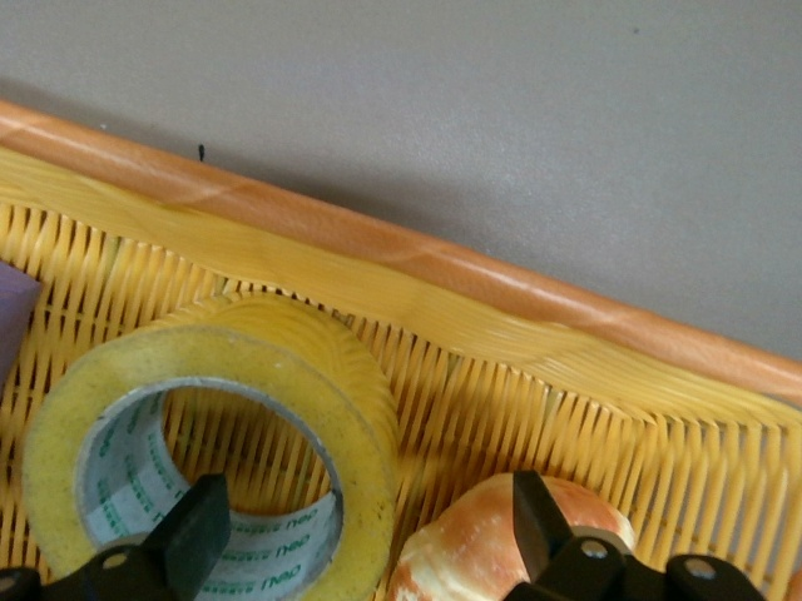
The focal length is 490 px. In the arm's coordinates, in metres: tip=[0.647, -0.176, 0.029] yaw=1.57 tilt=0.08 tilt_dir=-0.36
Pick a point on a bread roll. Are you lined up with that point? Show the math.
Bread roll: at (483, 551)
Going straight down, the gripper lands at: (372, 478)
Gap right in the image ≈ 0.038 m
Gap up in the image ≈ -0.025 m
Image right, in the arm's axes = (cos(yaw), sin(yaw)) = (cos(1.57), sin(1.57)) = (0.001, 1.000)
Image up, in the arm's axes = (-sin(yaw), cos(yaw)) = (-1.000, 0.001)
Move = gap right × image right + gap up × image up = 0.038 × (0.001, 1.000) + (-0.025) × (-1.000, 0.001) = (0.025, 0.038) m
Target = tip + move = (0.647, -0.176) + (0.025, 0.038) = (0.672, -0.138) m
Length of the move = √(0.025² + 0.038²) = 0.045 m
Lined up (within 0.02 m)? 0.045 ≥ 0.02, so no
